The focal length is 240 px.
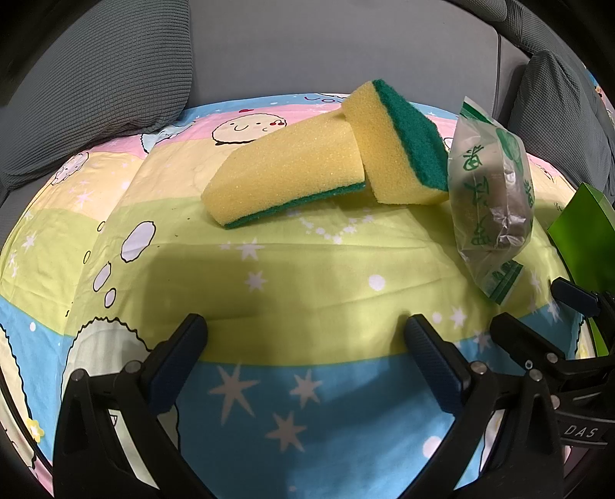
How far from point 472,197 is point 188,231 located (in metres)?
0.170

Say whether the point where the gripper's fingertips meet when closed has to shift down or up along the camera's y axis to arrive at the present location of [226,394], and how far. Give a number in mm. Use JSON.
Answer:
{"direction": "down", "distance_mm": 30}

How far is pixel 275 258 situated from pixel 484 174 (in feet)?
0.395

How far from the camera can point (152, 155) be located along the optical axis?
22.3 centimetres

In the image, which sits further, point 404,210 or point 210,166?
point 210,166

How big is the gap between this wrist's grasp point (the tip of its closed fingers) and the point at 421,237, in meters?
0.086

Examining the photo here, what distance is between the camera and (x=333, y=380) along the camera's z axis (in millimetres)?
94

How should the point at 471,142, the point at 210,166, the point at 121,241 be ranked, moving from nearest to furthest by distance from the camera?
the point at 471,142 → the point at 121,241 → the point at 210,166

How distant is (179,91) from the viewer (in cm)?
26.7

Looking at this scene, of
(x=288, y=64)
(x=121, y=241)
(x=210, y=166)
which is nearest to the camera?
(x=121, y=241)

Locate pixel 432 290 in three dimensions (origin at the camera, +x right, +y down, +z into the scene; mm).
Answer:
(69, 22, 118)

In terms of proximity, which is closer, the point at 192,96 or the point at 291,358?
the point at 291,358

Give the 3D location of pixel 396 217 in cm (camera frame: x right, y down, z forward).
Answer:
(6.0, -2.3, 15.2)

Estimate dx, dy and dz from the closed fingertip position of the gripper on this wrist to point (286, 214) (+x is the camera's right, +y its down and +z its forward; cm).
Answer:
(-1.4, -5.9, 2.2)

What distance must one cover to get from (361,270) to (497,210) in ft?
0.262

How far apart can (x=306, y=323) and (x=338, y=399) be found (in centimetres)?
4.0

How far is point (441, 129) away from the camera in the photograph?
28.0 centimetres

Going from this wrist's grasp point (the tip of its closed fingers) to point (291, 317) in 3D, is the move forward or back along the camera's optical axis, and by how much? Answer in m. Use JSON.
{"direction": "back", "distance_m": 0.020}

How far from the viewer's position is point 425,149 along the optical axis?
10.0cm

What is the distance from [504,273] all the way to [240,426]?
0.152 metres

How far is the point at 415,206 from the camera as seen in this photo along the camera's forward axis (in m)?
0.160

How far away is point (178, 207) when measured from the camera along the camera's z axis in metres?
0.158

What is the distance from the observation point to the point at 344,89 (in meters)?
0.377

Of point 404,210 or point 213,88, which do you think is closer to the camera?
point 404,210

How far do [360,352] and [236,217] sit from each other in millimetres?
100

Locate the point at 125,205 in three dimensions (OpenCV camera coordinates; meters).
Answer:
(-0.168, -0.042, 0.165)

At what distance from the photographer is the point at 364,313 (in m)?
0.111
